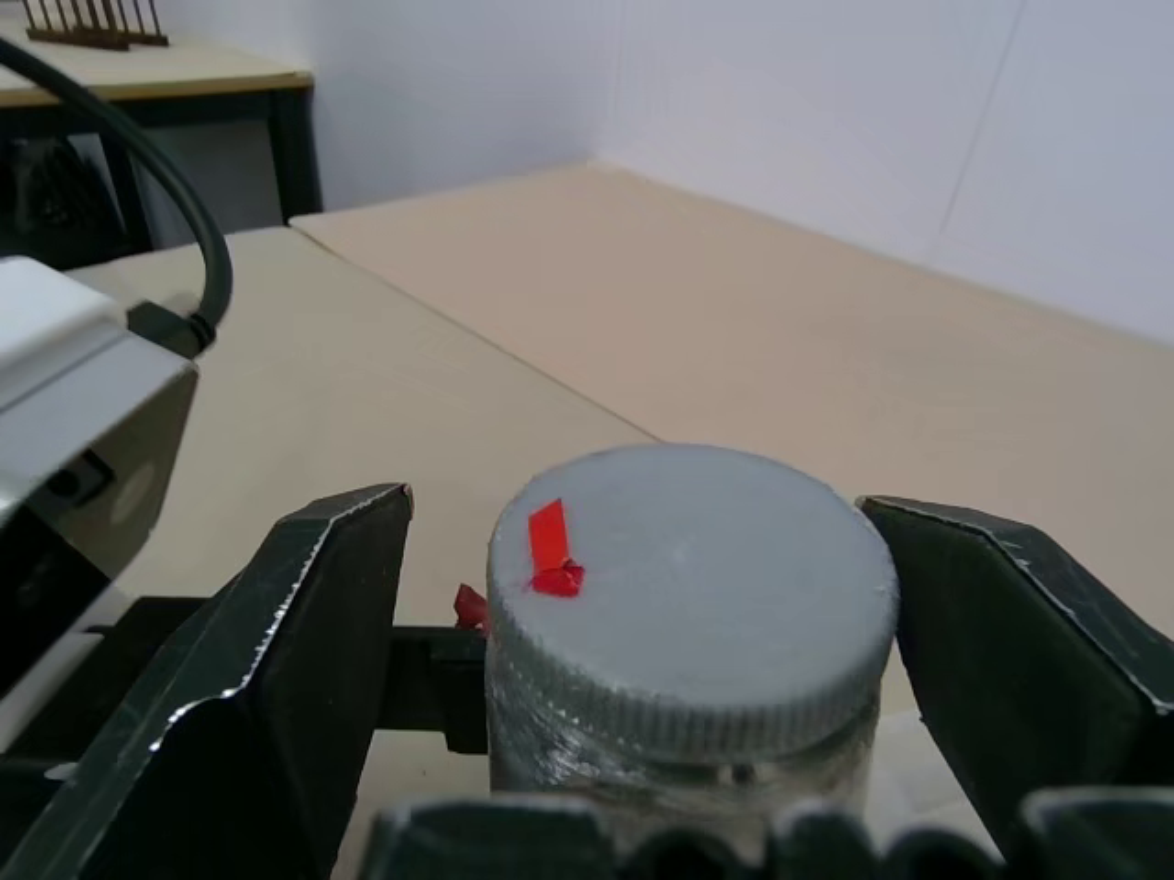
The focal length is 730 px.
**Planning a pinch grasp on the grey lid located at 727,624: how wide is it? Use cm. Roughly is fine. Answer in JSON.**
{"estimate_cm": 4}

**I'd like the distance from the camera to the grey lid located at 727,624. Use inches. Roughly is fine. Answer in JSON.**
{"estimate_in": 3}

